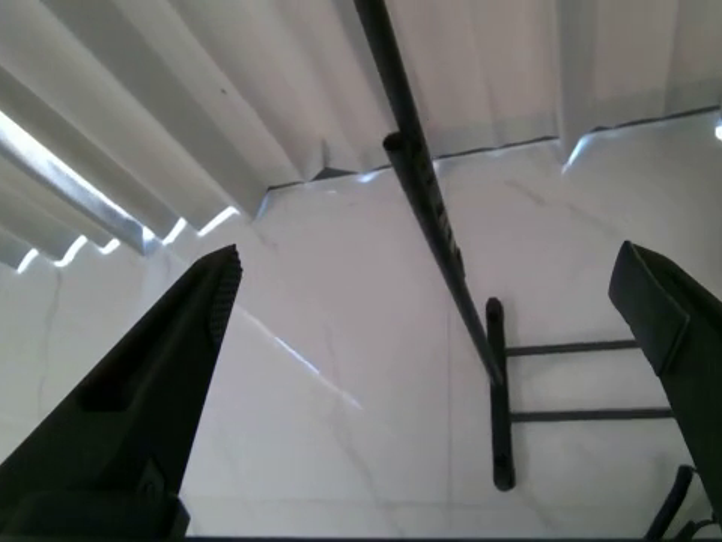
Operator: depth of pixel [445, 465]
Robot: Around 995 mm.
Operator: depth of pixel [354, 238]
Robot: Around 1369 mm.
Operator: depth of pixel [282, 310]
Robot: Around 1331 mm.
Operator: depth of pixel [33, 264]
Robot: Around 1774 mm.
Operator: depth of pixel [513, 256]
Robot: Around 1184 mm.
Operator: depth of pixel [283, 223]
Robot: Around 1483 mm.
